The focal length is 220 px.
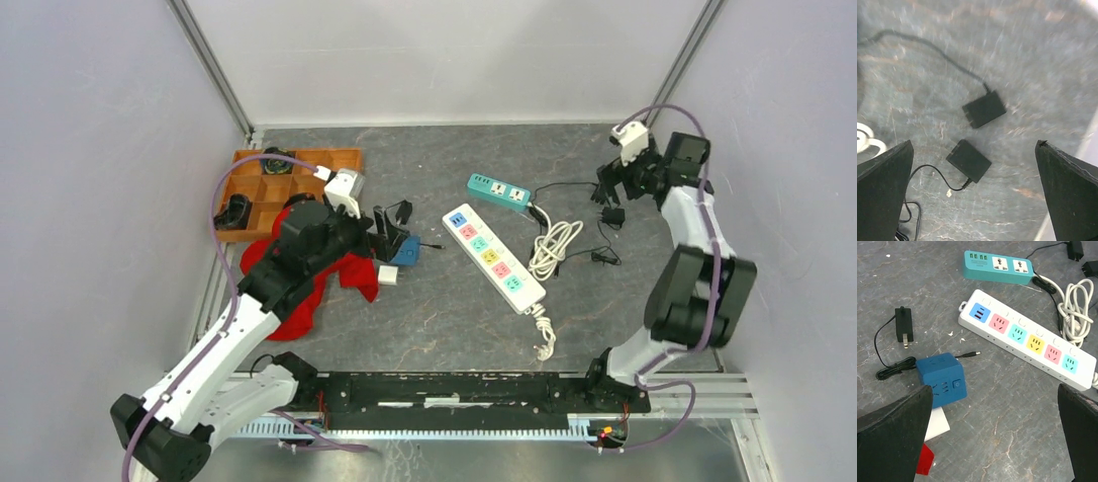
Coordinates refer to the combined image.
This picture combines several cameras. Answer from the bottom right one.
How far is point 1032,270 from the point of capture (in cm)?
48.7

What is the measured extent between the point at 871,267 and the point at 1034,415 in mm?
418

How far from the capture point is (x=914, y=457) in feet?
0.39

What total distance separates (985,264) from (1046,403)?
31.5 cm

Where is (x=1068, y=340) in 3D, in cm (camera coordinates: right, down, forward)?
(20.7, -4.7, 47.7)

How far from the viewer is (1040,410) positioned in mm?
413

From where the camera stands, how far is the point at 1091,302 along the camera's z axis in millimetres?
547

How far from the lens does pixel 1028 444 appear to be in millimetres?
387

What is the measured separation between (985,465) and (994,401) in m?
0.11

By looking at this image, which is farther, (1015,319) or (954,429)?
(1015,319)

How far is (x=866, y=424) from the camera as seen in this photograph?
87 millimetres

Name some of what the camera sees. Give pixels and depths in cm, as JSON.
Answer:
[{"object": "black wall plug", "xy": [903, 325], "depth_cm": 37.0}]

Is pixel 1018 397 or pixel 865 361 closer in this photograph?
pixel 865 361

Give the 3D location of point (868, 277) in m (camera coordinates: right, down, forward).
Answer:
(-0.200, -0.155, 0.420)

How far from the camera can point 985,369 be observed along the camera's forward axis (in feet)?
1.36

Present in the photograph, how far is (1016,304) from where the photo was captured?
1.586 ft

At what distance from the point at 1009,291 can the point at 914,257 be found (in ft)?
0.70

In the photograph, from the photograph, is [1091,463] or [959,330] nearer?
[1091,463]
